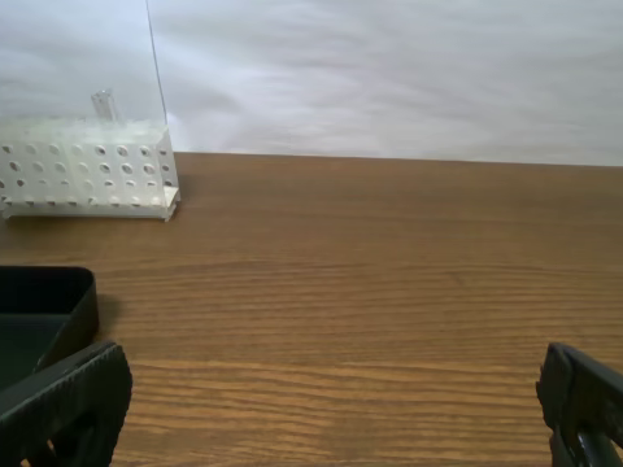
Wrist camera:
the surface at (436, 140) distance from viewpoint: 60.8 centimeters
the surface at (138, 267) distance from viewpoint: 40.0 centimeters
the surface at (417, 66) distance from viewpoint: 55.3 centimeters
